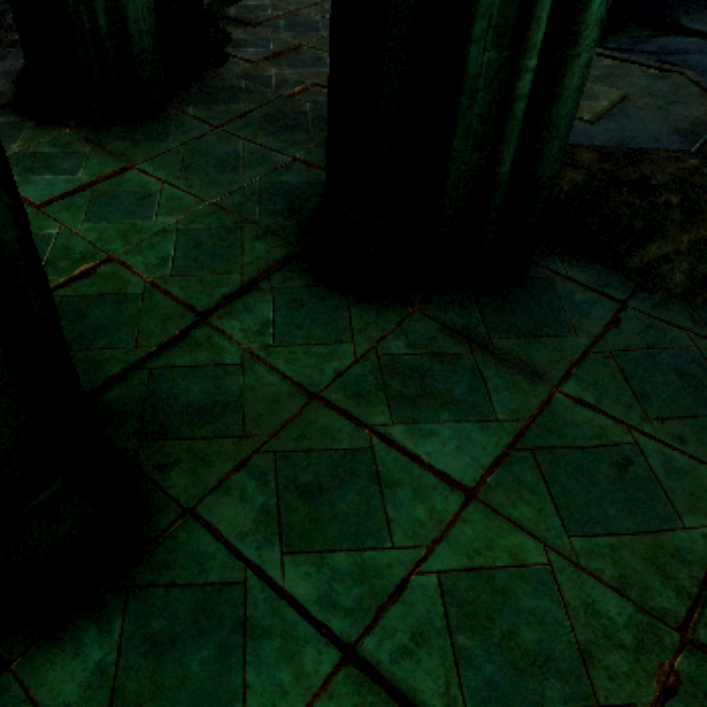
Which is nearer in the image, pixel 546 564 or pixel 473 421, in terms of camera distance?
pixel 546 564

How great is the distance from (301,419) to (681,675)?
1.61m

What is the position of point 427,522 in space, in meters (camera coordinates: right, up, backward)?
(0.27, -0.65, -2.62)

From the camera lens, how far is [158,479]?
266 cm

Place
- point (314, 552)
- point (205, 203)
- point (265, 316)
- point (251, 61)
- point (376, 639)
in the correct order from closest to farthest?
point (376, 639)
point (314, 552)
point (265, 316)
point (205, 203)
point (251, 61)

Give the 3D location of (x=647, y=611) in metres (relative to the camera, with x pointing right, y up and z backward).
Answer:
(1.00, -0.89, -2.45)

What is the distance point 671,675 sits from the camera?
7.56 feet

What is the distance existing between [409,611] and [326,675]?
1.16 feet

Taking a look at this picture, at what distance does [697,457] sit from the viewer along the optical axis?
296cm

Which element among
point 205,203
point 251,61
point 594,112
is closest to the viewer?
point 205,203

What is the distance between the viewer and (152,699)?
6.88 feet

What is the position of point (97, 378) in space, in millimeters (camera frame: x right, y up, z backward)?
(-1239, -119, -3001)

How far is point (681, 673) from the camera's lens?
231 cm

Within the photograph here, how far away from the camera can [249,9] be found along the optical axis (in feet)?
24.7

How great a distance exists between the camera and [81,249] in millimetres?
3656

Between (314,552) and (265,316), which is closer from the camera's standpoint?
(314,552)

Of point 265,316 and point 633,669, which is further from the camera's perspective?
point 265,316

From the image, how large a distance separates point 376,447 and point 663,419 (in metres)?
1.31

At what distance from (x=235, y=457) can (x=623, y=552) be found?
1545 millimetres

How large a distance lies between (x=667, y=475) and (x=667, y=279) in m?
1.35

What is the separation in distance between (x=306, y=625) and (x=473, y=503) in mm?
808

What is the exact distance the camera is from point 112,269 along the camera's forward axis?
358 centimetres

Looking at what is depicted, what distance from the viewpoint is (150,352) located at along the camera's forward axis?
314cm
